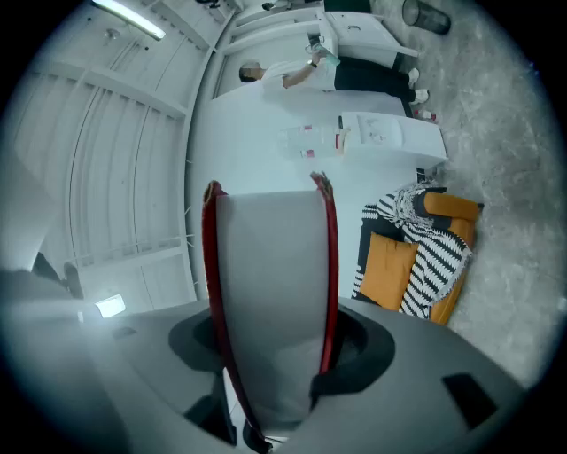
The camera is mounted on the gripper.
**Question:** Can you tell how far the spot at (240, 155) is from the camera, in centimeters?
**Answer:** 115.4 centimeters

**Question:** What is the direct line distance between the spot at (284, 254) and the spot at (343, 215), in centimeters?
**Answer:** 103.7 centimeters

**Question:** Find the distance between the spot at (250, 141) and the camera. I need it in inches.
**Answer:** 43.6 inches

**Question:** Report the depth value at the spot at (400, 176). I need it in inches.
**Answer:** 31.9 inches

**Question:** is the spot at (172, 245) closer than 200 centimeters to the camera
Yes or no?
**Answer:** yes

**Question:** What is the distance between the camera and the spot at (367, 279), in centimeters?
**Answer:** 85.0 centimeters

